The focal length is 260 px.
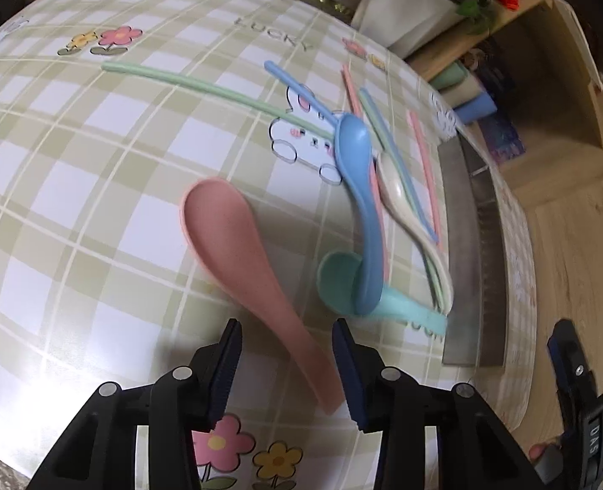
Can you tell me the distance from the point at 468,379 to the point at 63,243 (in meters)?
0.361

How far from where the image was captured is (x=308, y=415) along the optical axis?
0.129 metres

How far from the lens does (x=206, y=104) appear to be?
0.151 meters

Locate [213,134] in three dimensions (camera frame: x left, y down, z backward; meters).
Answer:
(0.055, -0.070, -0.148)

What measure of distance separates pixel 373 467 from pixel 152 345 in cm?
18.0

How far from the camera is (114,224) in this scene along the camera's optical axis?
0.352 ft

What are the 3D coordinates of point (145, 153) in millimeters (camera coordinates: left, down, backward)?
(89, -54, -124)

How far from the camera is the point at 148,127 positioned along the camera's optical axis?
128 millimetres

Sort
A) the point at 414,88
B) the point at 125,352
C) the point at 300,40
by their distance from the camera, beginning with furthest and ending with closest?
1. the point at 414,88
2. the point at 300,40
3. the point at 125,352

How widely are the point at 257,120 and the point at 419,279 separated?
0.586 feet

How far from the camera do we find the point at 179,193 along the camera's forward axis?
0.422 ft

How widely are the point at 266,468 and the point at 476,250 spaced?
0.240m

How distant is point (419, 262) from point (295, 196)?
123mm

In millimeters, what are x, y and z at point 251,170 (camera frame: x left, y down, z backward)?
(30, -46, -153)

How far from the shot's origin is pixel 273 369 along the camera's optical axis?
0.128 metres

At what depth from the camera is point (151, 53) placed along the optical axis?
14.0 centimetres

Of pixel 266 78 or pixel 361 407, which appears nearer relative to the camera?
pixel 361 407

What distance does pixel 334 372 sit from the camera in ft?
0.454

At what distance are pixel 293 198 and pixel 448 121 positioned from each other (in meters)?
0.381

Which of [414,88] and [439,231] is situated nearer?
[439,231]

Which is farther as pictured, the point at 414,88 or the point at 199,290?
the point at 414,88

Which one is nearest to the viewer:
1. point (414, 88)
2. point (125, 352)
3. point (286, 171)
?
point (125, 352)

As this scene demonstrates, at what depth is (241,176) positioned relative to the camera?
14.9 centimetres
